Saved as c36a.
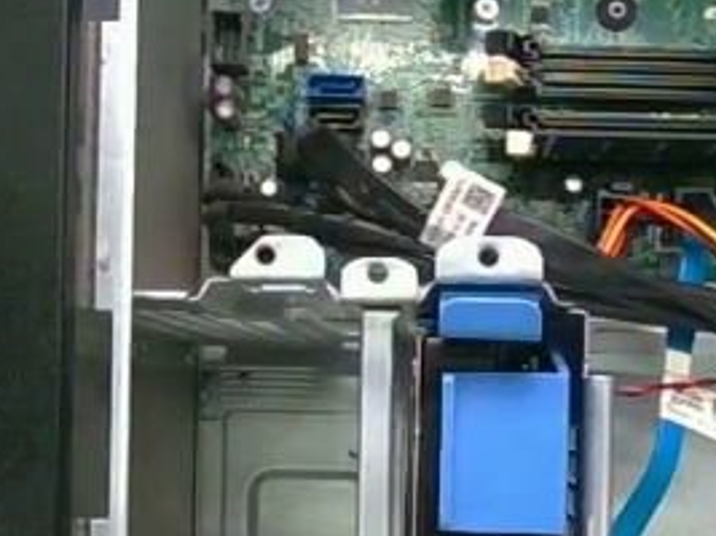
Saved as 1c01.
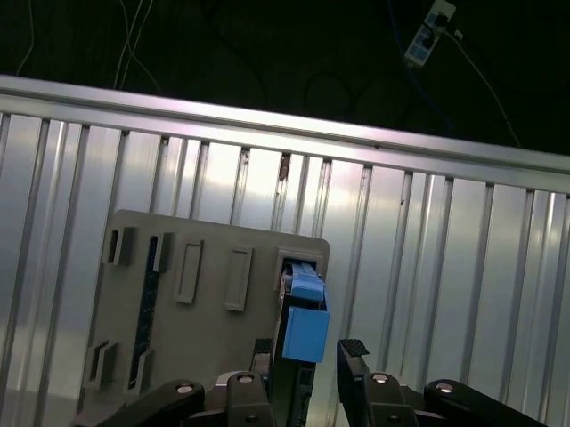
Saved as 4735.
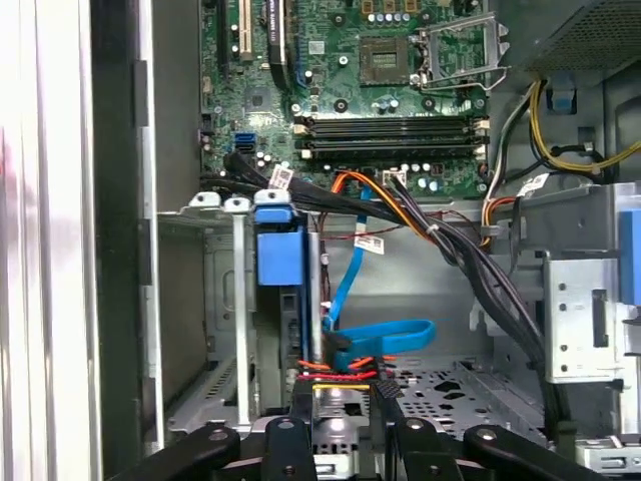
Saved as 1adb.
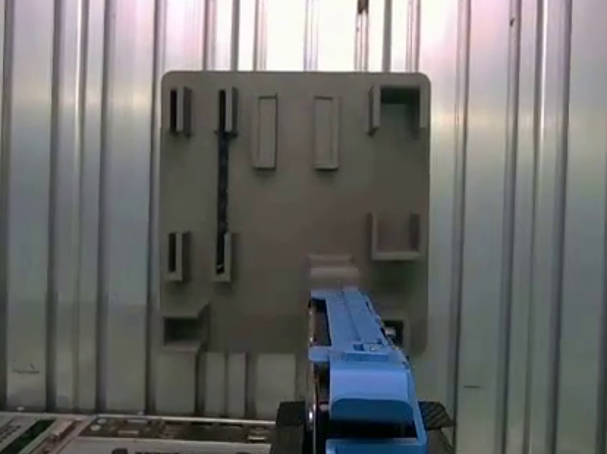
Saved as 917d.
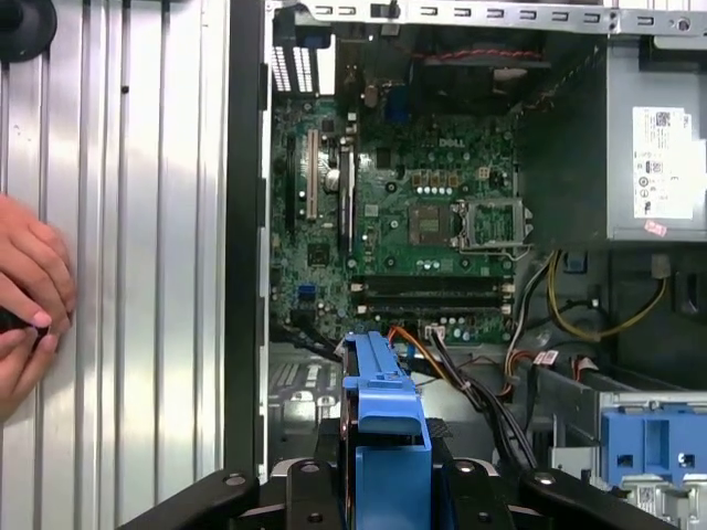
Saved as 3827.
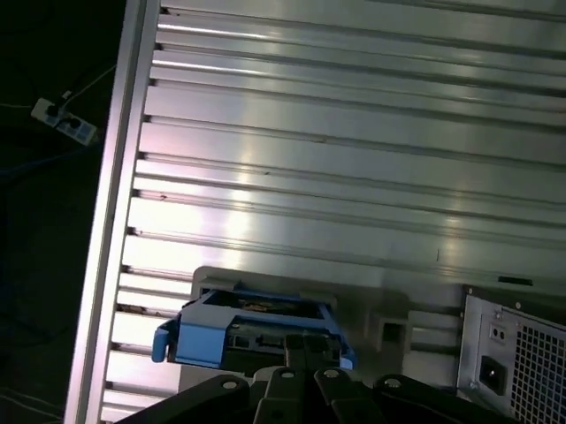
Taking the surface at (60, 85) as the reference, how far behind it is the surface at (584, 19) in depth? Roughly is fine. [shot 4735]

Roughly 5 cm farther from the camera.

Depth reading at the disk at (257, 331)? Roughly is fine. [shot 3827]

Its depth is about 21 cm.

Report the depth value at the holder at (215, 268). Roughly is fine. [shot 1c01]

About 33 cm from the camera.

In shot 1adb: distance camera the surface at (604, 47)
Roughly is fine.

Roughly 44 cm.

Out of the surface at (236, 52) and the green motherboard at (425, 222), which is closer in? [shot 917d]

The surface at (236, 52).

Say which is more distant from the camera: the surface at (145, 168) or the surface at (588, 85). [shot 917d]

That's the surface at (145, 168).

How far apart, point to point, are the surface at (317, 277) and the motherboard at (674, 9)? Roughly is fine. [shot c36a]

roughly 19 cm

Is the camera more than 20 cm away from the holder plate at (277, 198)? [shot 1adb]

Yes.

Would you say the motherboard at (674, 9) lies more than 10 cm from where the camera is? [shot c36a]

Yes.

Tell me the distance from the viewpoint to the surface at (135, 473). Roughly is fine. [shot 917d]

That's 44 cm.

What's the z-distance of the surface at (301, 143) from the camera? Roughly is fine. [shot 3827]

About 37 cm from the camera.

